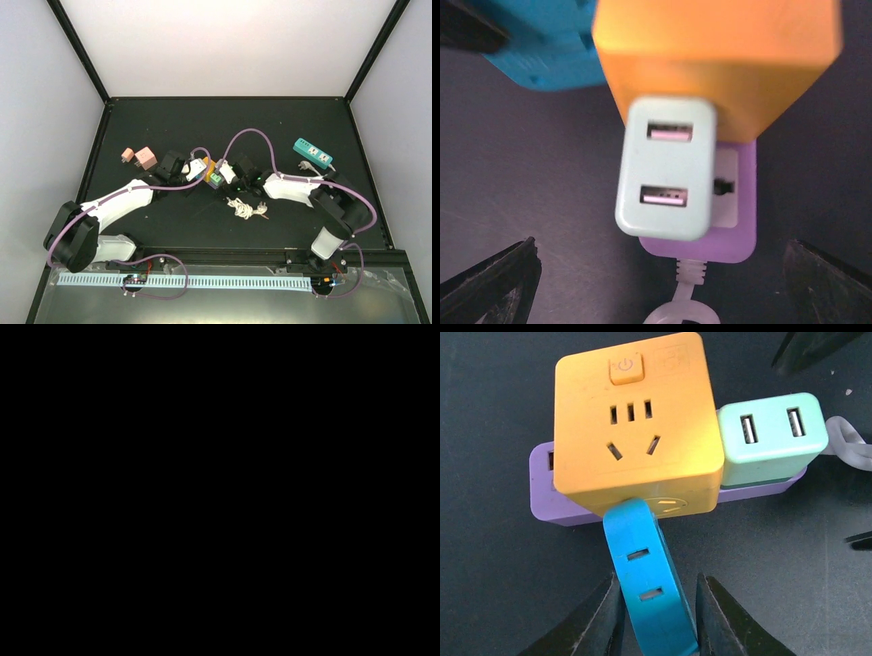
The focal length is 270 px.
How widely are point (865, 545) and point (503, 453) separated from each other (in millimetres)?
251

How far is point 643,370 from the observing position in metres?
0.102

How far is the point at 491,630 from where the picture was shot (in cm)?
17.9

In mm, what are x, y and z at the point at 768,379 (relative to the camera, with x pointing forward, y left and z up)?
(188, -78, 79)

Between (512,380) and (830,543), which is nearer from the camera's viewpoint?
(830,543)

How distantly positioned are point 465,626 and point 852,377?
308mm

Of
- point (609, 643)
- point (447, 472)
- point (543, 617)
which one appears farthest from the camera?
point (447, 472)

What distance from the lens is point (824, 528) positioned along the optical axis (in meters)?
0.162

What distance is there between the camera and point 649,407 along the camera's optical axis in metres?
0.101

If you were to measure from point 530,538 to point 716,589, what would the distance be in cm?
14.9

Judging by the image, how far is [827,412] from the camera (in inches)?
6.97

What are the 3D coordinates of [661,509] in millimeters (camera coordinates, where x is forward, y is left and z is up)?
(131, -3, -7)

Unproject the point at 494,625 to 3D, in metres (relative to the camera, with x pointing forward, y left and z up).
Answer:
(0.179, 0.107, -0.087)

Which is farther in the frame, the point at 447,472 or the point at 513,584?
the point at 447,472

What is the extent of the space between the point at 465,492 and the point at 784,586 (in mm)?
230

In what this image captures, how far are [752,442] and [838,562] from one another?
0.107 meters

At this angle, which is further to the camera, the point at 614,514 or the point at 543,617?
the point at 543,617

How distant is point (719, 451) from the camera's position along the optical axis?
0.299 ft

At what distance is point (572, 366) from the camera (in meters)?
0.109

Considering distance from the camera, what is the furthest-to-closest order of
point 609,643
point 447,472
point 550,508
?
1. point 447,472
2. point 550,508
3. point 609,643

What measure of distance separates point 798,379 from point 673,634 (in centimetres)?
18.2

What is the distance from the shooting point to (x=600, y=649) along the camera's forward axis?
0.079 m

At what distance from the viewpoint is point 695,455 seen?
3.64 inches
